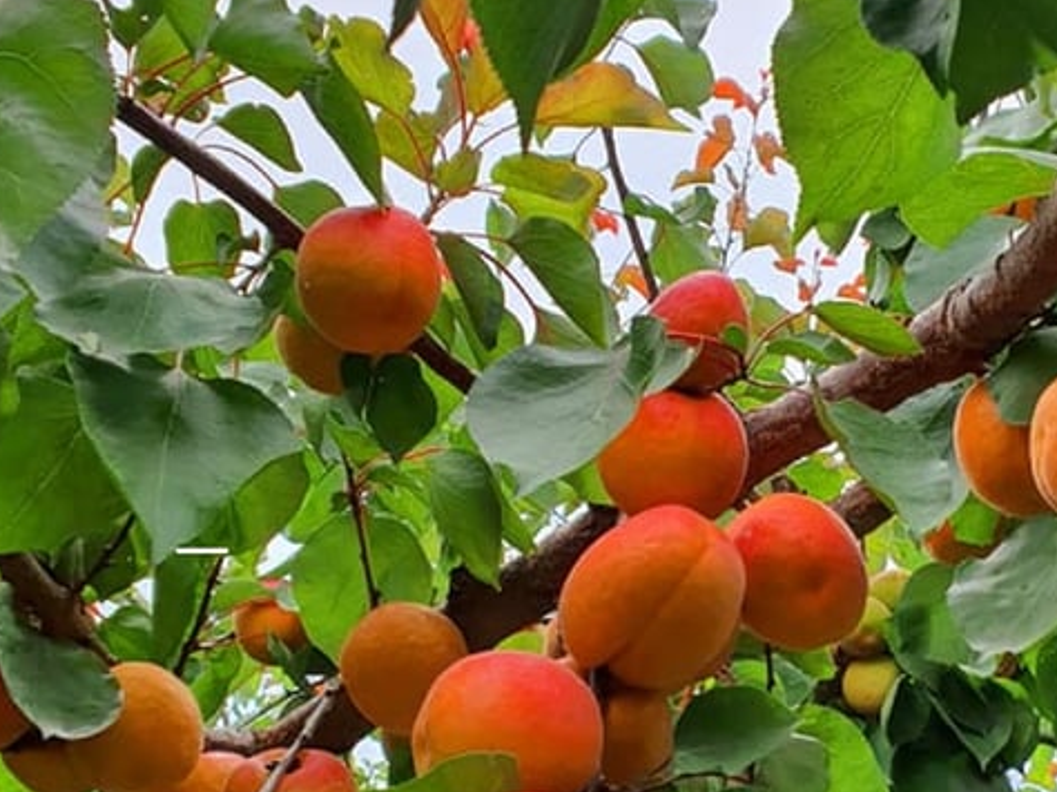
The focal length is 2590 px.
**Question:** Tell me how far it is between the yellowing leaf located at [603, 101] and the green leaf located at [852, 105]. [inches]
**Answer:** Roughly 8.2 in.

**Question:** Please tell me whether the green leaf located at [852, 105] or the yellowing leaf located at [603, 101] is farther from the camera.
**Answer:** The yellowing leaf.

